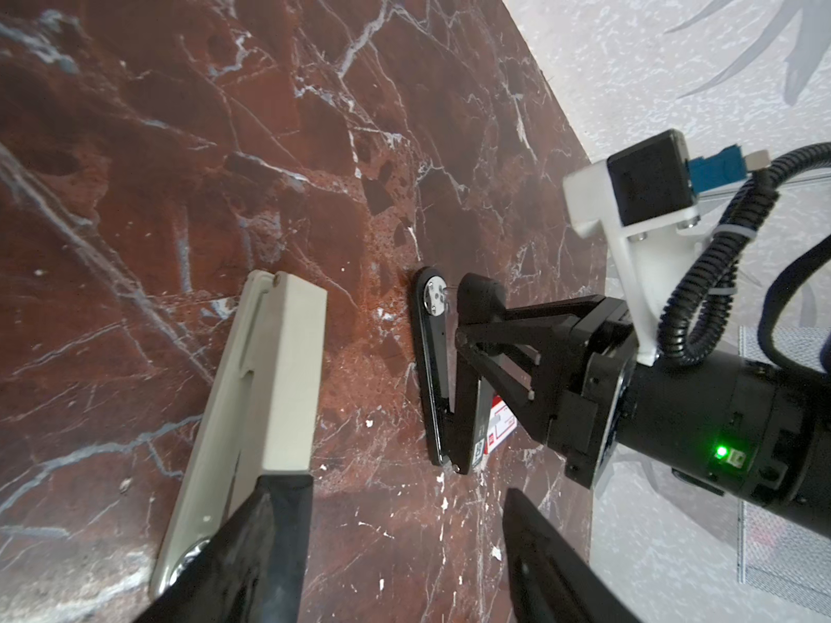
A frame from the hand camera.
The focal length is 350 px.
**Question:** Which way should the grey stapler at pixel (261,388) be pushed to move it toward the middle of the photo, left or right?
**Answer:** Right

**Question:** To push the grey stapler at pixel (261,388) toward the staples at pixel (501,426), should I put my hand on the right or left side of the grey stapler at pixel (261,388), as seen from the camera?
**Answer:** Left

**Question:** If the only one of the grey stapler at pixel (261,388) and the staples at pixel (501,426) left unmoved is the one nearest the lens, is the staples at pixel (501,426) left unmoved?
**Answer:** No

